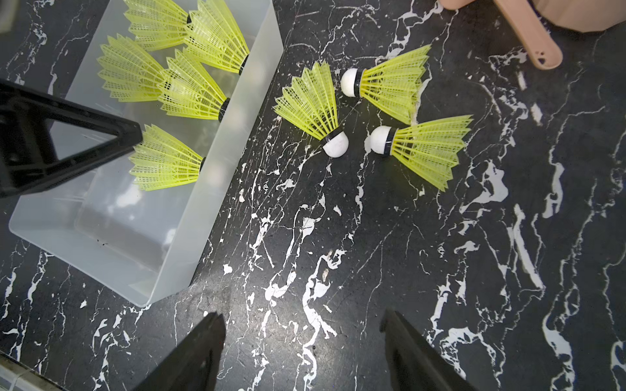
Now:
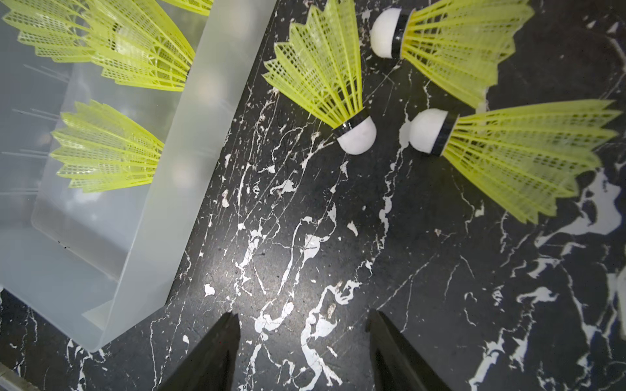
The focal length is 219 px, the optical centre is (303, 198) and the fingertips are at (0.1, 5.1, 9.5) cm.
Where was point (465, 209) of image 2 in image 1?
[412, 191]
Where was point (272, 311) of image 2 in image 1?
[279, 281]
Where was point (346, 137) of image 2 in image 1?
[328, 144]
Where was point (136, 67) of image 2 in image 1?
[186, 103]
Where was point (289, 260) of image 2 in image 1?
[291, 238]
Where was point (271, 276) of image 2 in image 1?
[278, 252]
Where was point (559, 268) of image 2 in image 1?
[477, 227]
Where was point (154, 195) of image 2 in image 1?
[197, 188]
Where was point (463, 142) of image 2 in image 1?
[401, 143]
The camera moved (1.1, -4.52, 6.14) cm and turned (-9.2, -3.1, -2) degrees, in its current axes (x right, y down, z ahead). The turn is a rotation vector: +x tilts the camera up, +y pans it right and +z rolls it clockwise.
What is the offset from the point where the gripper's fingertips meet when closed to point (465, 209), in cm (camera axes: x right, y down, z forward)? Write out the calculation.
In image 1: (412, 191)
Lens distortion: small
Corrected for the turn = (412, 191) rotated by (9.2, 3.1, 2) degrees = (430, 159)
Shift in y = 159 - 209 = -50 px
Pixels from centre = 159 - 198 = -39 px
Depth = (focal length · move down - pixels from centre · move ahead) / shift = (219 · (-4.52) - (-39) · 6.14) / (-50) = (-989.88 - (-239.46)) / (-50) = -750.42 / (-50) = 15.0 cm
Right of the camera = (x - centre x) · depth / focal length = (465 - 303) · 15.0 / 219 = 11.1 cm
Down from the camera = (y - centre y) · depth / focal length = (209 - 198) · 15.0 / 219 = 0.8 cm
From the fingertips = (right, down, depth) - fingertips = (11.1, 0.8, 15.0) - (0.1, 5.1, 9.5) = (11.0, -4.3, 5.5) cm
If I closed now, would that point be between the fingertips? no
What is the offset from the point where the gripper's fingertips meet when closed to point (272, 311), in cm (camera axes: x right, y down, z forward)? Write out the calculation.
In image 1: (279, 281)
Lens distortion: small
Corrected for the turn = (279, 281) rotated by (9.2, 3.1, 2) degrees = (290, 242)
Shift in y = 242 - 311 = -69 px
Pixels from centre = 242 - 198 = 44 px
Depth = (focal length · move down - pixels from centre · move ahead) / shift = (219 · (-4.52) - 44 · 6.14) / (-69) = (-989.88 - 270.16) / (-69) = -1260.04 / (-69) = 18.3 cm
Right of the camera ≈ -2.6 cm
Down from the camera ≈ 8.9 cm
From the fingertips = (right, down, depth) - fingertips = (-2.6, 8.9, 18.3) - (0.1, 5.1, 9.5) = (-2.7, 3.8, 8.8) cm
If I closed now, would that point be between the fingertips? no
